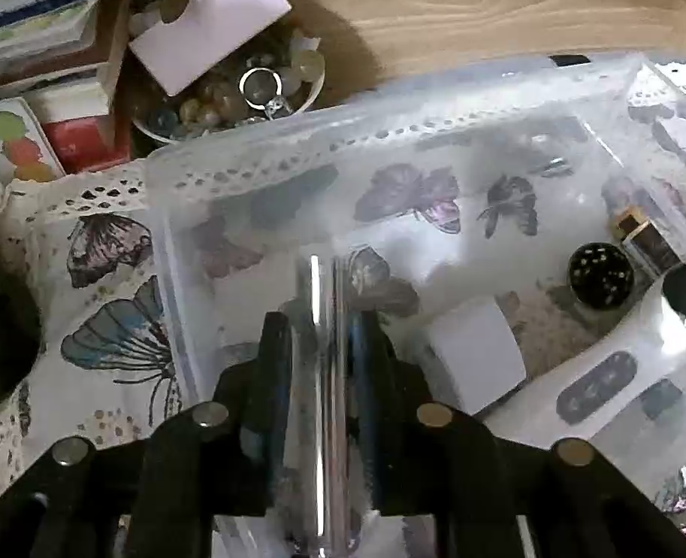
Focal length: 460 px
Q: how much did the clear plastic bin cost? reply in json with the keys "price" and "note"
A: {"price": null, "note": "can't tell what the bin cost from the photo"}
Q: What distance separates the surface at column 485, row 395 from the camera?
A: 153 millimeters
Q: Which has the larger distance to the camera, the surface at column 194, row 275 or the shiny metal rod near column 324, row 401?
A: the surface at column 194, row 275
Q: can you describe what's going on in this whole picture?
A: a black two-fingered gripper is holding a shiny, silvery rod-like object over a clear plastic bin, which also has a few white items and a small round black thing with light dots in it. the bin sits on a white cloth printed with butterflies. behind it there's a bowl of round stones or beads, a stack of books or boxes on the left, and a light wooden surface.
